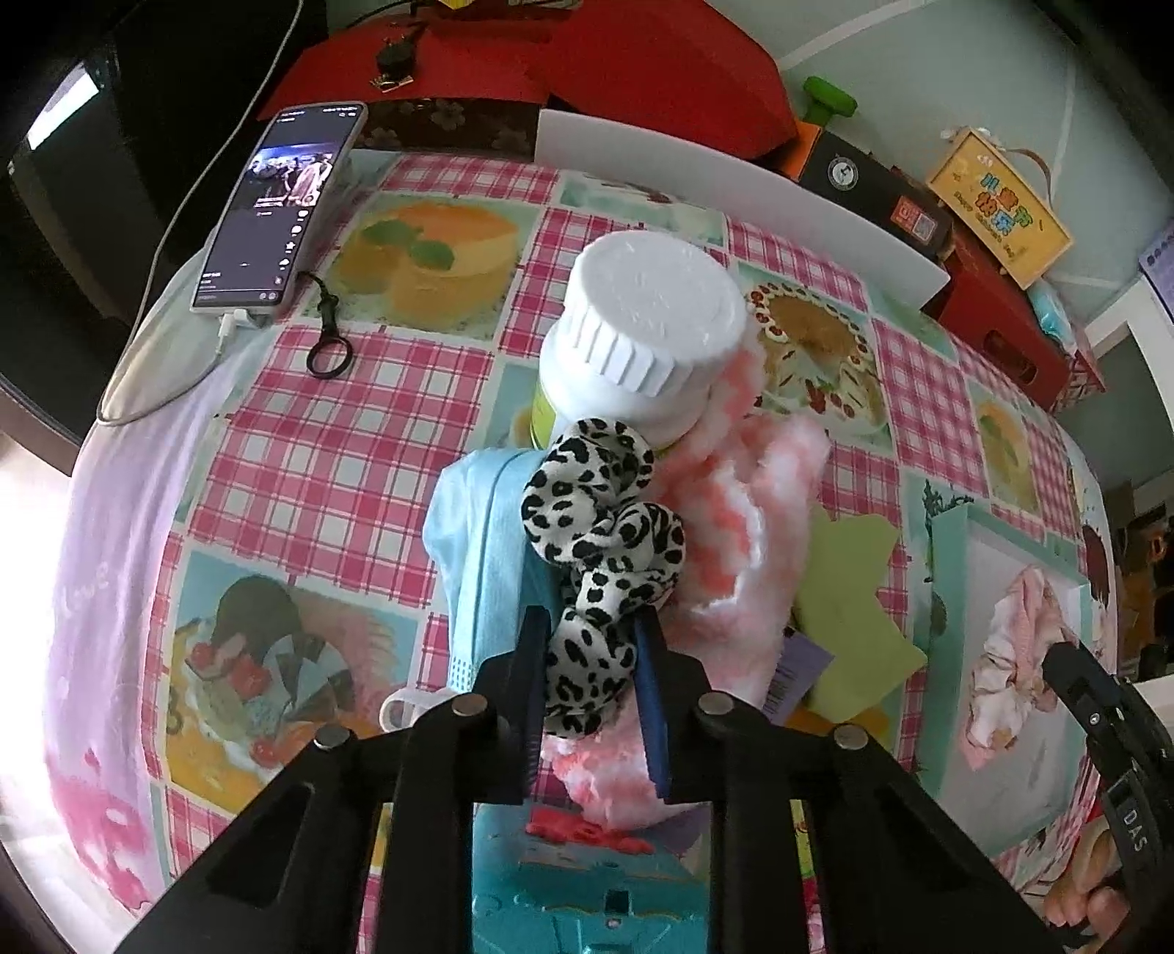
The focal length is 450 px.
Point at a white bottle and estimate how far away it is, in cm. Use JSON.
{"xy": [642, 339], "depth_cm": 10.2}
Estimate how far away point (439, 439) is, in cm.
18.9
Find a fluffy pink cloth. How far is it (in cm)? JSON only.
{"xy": [739, 478], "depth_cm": 13.4}
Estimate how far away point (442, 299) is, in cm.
21.0
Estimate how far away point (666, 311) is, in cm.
10.6
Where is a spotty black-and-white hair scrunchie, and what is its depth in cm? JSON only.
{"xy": [588, 521], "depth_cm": 11.2}
